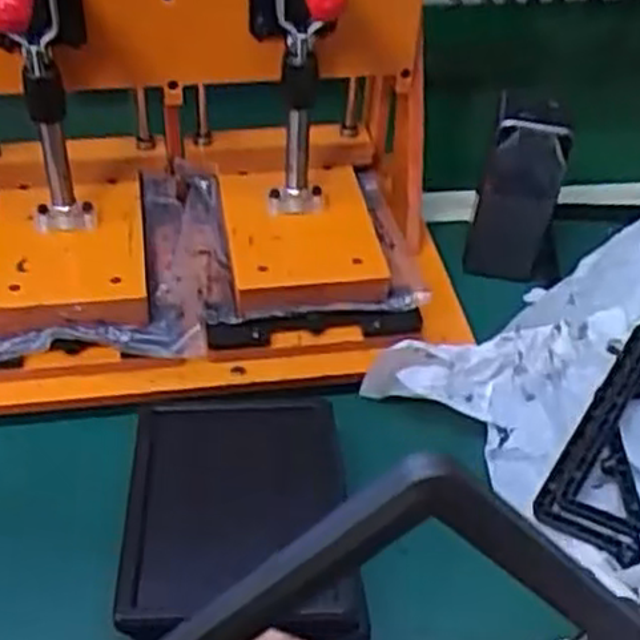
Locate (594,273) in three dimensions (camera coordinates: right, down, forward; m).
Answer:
(0.201, -0.034, 0.683)

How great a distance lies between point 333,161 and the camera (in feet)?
2.380

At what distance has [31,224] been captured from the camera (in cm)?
63.2

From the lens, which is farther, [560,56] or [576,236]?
[560,56]

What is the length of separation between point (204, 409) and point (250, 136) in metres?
0.264

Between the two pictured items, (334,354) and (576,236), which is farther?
(576,236)

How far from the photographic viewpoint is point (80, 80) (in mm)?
593

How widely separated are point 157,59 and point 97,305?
6.65 inches

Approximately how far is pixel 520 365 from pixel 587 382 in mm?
45

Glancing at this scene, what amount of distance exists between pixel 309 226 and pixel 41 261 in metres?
0.184

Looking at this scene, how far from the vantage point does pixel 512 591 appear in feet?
1.604

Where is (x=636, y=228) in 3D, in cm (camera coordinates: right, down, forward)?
(23.5, -6.8, 69.4)

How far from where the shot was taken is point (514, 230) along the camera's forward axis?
0.700 metres

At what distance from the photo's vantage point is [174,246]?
64.5cm

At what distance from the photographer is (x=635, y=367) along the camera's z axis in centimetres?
59.1

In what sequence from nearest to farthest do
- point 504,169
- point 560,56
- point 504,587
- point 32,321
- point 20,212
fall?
point 504,587
point 32,321
point 20,212
point 504,169
point 560,56

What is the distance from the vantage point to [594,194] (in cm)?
80.4

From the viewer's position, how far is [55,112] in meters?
0.569

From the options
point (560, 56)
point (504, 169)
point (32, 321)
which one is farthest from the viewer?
point (560, 56)

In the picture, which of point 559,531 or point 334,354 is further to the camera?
point 334,354

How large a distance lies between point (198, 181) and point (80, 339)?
0.167 m

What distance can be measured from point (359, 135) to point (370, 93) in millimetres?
33

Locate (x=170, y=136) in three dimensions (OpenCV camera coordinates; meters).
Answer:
(-0.114, -0.140, 0.706)
